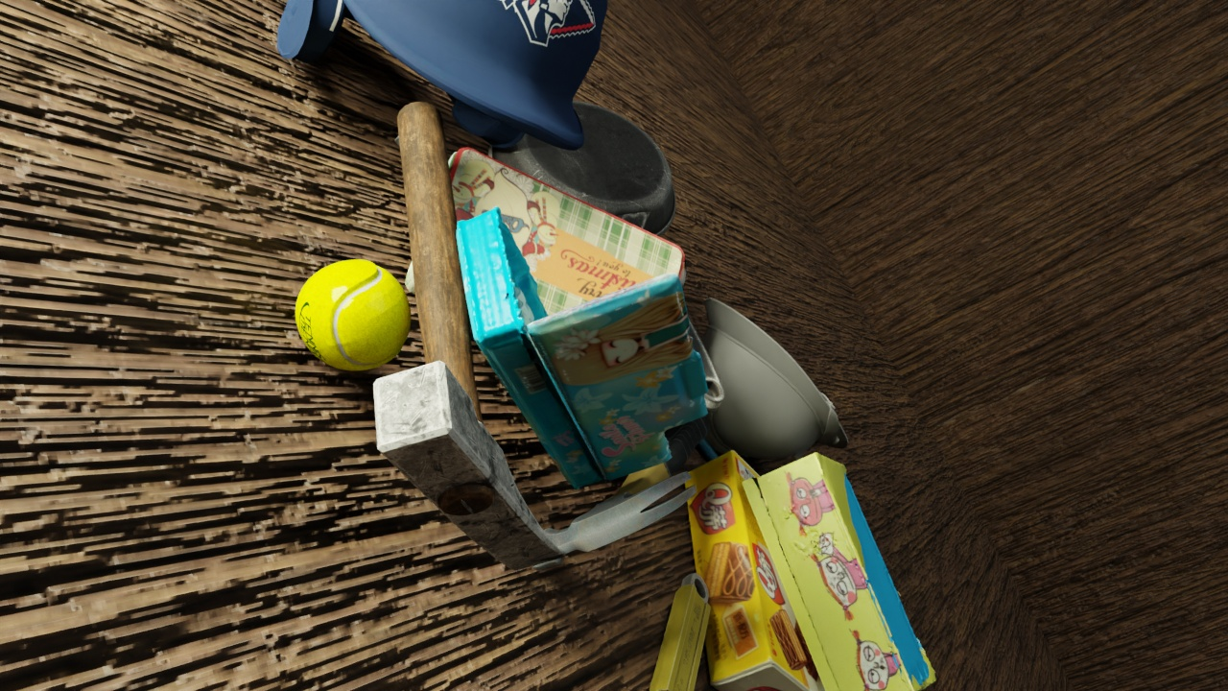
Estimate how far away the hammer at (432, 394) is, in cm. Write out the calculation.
Edges: (403, 106), (529, 566)
True size across the line of sight ≈ 30.7 cm
Size in the image = √((529 - 403)² + (566 - 106)²) = 477 px
Focal length ≈ 880 px
Distance from the camera = focal length · true size / size in the image = 880 · 30.7 / 477 = 56.6 cm
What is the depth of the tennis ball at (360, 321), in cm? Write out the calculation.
Edges: (295, 315), (410, 315)
True size across the line of sight ≈ 6.8 cm
Size in the image = 410 - 295 = 115 px
Distance from the camera = focal length · true size / size in the image = 880 · 6.8 / 115 = 52.0 cm
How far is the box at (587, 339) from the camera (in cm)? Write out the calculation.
Edges: (498, 210), (573, 487)
True size across the line of sight ≈ 19.0 cm
Size in the image = √((573 - 498)² + (487 - 210)²) = 287 px
Distance from the camera = focal length · true size / size in the image = 880 · 19.0 / 287 = 58.3 cm
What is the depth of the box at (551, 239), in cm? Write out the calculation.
Edges: (448, 167), (683, 278)
True size across the line of sight ≈ 20.0 cm
Size in the image = √((683 - 448)² + (278 - 167)²) = 260 px
Distance from the camera = focal length · true size / size in the image = 880 · 20.0 / 260 = 67.7 cm
